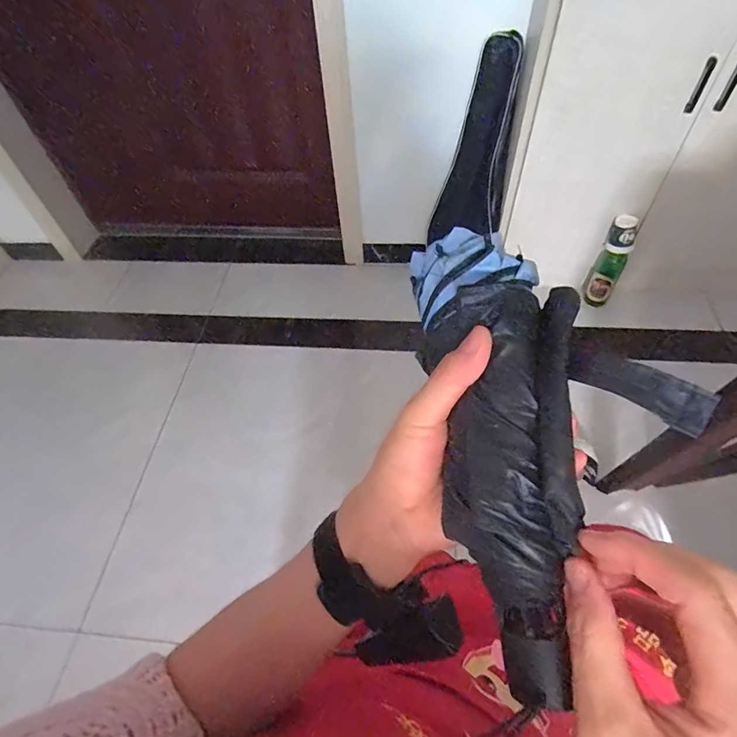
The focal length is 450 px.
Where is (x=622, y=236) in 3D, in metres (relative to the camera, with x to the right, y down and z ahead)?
(0.672, -0.350, 1.189)

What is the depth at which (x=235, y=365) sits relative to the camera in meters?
1.29

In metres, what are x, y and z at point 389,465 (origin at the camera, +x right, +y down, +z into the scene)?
(0.012, 0.055, 0.257)

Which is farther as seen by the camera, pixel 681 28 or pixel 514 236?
pixel 514 236

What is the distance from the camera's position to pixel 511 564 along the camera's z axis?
213mm

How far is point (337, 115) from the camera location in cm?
117.2

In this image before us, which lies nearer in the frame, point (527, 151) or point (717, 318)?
point (527, 151)

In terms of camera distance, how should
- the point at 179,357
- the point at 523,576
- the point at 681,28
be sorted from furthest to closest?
the point at 179,357 > the point at 681,28 > the point at 523,576

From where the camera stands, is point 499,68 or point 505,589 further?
point 499,68

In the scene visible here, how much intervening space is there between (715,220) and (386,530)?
1407 mm

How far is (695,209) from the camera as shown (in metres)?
1.19

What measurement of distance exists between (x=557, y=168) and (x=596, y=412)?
25.16 inches

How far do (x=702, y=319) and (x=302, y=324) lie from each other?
1252mm

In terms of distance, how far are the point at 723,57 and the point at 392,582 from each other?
118.1 centimetres

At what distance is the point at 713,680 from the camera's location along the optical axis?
6.27 inches

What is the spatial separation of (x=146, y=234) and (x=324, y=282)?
0.67 metres

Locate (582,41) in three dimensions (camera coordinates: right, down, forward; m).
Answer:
(0.427, -0.651, 0.895)

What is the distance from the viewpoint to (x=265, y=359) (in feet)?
4.25

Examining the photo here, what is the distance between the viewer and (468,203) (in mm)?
1255

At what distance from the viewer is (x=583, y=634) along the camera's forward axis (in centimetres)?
18.8

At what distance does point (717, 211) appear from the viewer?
118.4 cm

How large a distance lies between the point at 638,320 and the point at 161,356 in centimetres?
149.6

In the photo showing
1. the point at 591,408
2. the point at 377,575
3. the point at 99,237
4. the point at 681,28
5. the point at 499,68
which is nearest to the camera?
the point at 377,575
